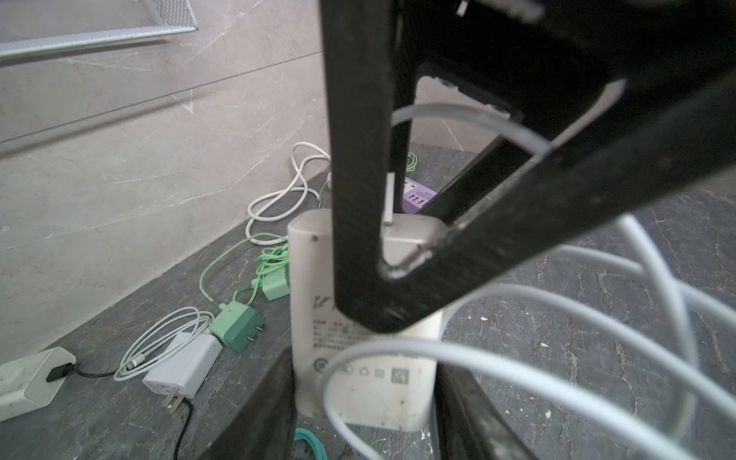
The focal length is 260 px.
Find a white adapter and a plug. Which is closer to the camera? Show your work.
White adapter: pixel (180, 376), depth ≈ 25.4 cm
Plug: pixel (236, 326), depth ≈ 29.2 cm
Depths: 25.4 < 29.2
Answer: white adapter
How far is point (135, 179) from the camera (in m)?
0.394
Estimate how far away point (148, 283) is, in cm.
40.9
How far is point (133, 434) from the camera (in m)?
0.247
